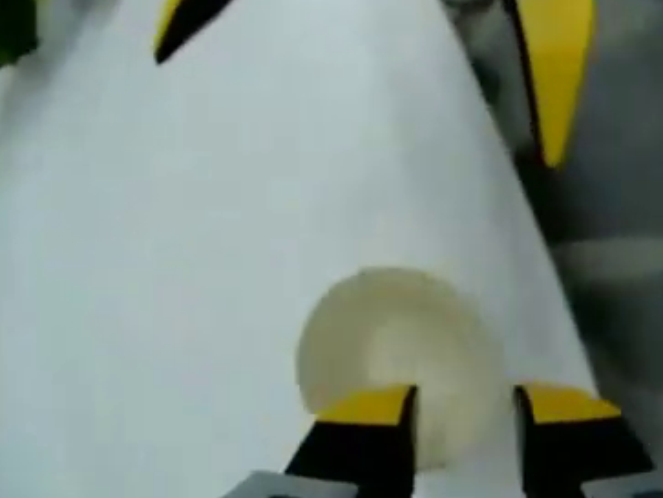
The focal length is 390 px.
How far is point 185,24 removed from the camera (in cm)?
13.9

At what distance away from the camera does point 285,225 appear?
0.913 feet

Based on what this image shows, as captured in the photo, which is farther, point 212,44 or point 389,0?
point 212,44

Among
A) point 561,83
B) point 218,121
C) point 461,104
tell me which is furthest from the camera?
point 218,121

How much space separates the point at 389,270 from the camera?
14.3 centimetres

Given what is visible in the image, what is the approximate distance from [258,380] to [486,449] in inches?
6.23

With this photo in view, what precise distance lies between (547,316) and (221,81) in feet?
1.091

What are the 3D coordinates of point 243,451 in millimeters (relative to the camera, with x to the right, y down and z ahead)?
(-74, 144, 254)

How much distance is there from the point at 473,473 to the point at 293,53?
1.166 feet

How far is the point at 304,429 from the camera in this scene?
24.5 centimetres

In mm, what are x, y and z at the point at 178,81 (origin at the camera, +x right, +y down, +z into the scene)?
(-168, -159, 349)

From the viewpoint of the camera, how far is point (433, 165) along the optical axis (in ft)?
0.847

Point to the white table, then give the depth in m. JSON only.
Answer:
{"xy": [161, 283], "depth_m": 0.299}

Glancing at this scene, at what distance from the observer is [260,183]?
11.49 inches

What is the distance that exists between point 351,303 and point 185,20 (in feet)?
0.444

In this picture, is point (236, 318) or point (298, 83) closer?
point (236, 318)

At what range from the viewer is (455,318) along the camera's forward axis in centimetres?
13.3

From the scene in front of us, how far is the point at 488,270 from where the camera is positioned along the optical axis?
23.3 cm
